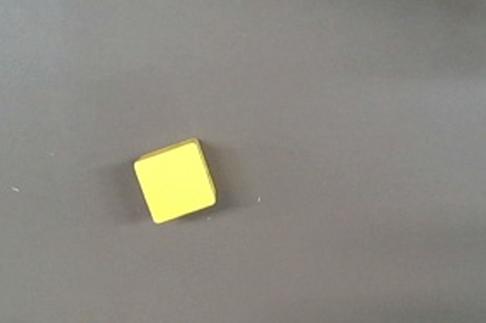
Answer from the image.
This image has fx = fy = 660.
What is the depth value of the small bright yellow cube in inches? 19.0 inches
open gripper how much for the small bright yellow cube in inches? 2.0 inches
